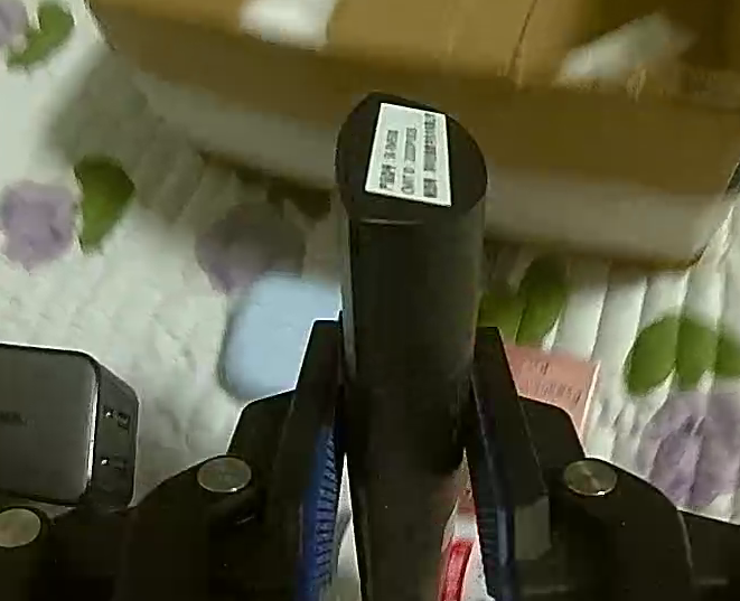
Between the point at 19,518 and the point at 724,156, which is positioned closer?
the point at 19,518

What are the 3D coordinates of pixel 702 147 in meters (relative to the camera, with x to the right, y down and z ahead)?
(0.082, -0.035, 0.153)

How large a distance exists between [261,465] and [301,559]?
0.63 inches

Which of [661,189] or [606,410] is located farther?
[606,410]

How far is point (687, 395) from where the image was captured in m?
0.214

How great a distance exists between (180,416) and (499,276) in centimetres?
12.9

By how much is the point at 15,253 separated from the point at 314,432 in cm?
22.4

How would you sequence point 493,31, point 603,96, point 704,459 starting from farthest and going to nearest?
1. point 493,31
2. point 704,459
3. point 603,96

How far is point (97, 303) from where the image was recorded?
0.261 meters

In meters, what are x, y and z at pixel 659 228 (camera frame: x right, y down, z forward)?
(0.089, -0.020, 0.199)

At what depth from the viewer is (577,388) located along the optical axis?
0.724ft

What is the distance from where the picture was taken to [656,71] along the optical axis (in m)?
0.255

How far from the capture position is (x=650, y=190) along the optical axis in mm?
180

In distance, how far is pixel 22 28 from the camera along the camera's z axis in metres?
0.296

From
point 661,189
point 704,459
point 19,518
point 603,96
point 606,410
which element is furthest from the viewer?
point 606,410

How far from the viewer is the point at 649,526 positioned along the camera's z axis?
0.224 ft

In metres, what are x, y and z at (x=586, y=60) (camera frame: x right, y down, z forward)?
(0.091, -0.098, 0.265)

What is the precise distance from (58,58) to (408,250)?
29.4cm

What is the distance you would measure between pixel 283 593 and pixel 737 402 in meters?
0.186

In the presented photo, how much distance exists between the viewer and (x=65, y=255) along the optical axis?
0.267 metres

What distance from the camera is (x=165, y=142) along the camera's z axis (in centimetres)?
29.6

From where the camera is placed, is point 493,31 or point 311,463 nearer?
point 311,463

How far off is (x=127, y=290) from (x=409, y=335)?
8.24 inches
